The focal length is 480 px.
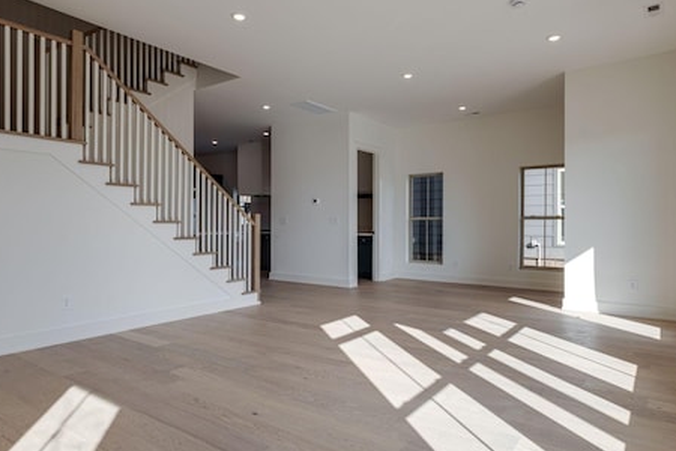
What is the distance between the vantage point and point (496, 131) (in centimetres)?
836

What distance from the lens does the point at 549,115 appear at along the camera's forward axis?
7897 mm

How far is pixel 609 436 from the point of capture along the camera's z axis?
2.36m

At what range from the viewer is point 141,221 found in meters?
4.78

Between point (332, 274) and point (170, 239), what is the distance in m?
3.57

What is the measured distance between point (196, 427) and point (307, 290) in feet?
16.8

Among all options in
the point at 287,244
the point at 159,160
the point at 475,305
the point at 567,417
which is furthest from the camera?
the point at 287,244

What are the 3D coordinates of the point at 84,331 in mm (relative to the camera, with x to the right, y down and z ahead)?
(-2350, 985, 4236)

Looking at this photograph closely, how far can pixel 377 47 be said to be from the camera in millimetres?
5233

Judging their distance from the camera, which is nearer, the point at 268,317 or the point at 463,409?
the point at 463,409

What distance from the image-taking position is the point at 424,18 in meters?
4.55

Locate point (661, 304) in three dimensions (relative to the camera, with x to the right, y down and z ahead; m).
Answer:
(3.63, 0.90, 5.50)

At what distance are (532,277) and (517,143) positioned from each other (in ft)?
7.33

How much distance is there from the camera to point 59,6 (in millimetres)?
4230

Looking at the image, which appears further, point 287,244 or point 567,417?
point 287,244

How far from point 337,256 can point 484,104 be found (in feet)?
10.9

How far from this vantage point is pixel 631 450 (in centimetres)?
222

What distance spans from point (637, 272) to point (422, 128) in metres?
4.63

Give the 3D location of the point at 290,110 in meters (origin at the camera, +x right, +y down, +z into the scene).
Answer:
(-0.79, -1.87, 7.92)

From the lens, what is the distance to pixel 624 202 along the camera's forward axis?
572 centimetres

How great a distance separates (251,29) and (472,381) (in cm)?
378

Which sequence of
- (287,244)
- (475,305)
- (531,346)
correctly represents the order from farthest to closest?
(287,244)
(475,305)
(531,346)

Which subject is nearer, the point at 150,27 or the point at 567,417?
the point at 567,417
